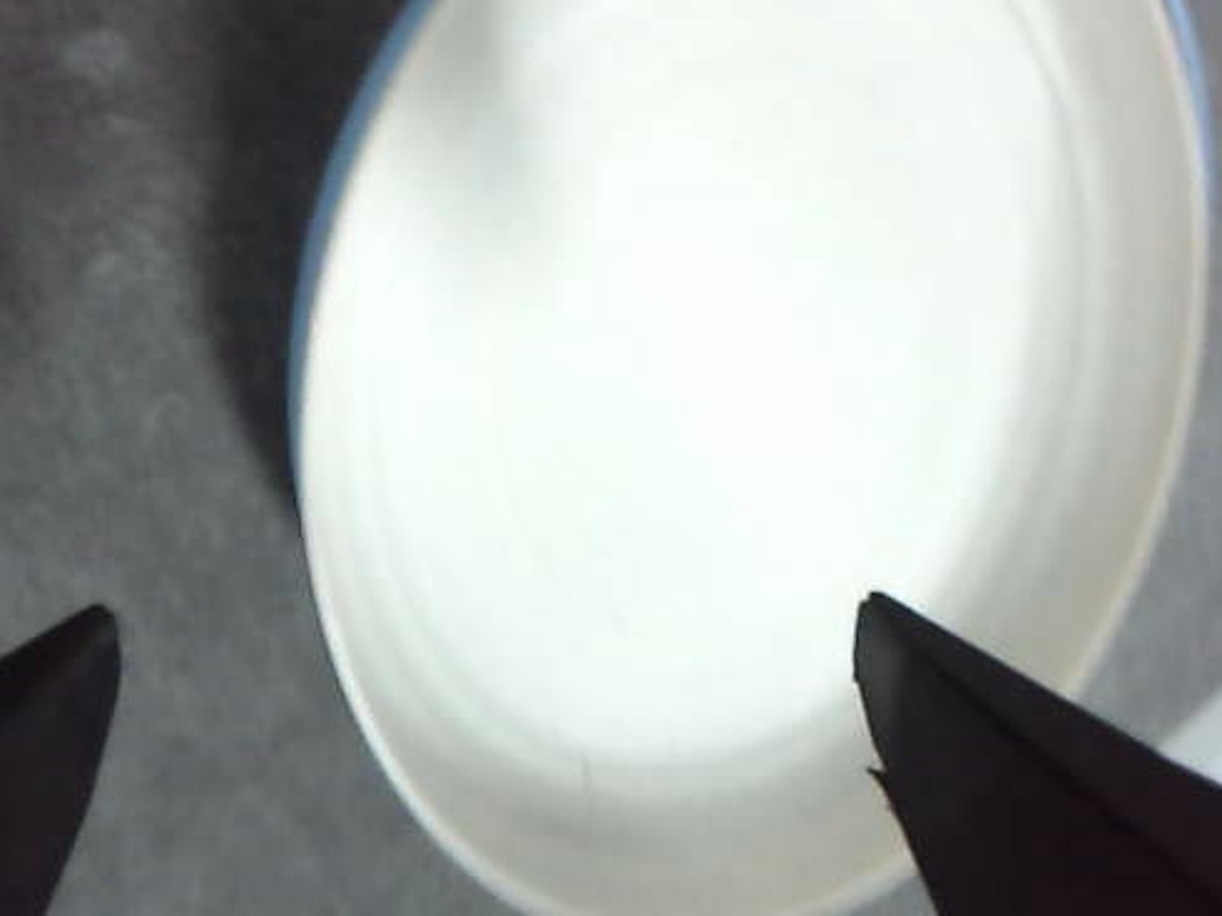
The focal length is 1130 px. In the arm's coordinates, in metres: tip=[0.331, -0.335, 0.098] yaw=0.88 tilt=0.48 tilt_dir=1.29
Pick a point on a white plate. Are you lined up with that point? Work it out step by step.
White plate: at (757, 257)
Where the gripper would land: (341, 496)
Error right in the image ≈ 0.084 m
Error up in the image ≈ 0.032 m
Image right, in the arm's axes = (cos(yaw), sin(yaw)) = (cos(0.88), sin(0.88)) = (0.637, 0.771)
Image up, in the arm's axes = (-sin(yaw), cos(yaw)) = (-0.771, 0.637)
Move = error right · image right + error up · image up = 0.084 · (0.637, 0.771) + 0.032 · (-0.771, 0.637) = (0.029, 0.085) m
Goal = tip + move = (0.331, -0.335) + (0.029, 0.085) = (0.360, -0.250) m
Distance to move = √(0.029² + 0.085²) = 0.090 m
Lined up (within 0.02 m)? 0.090 ≥ 0.02, so no
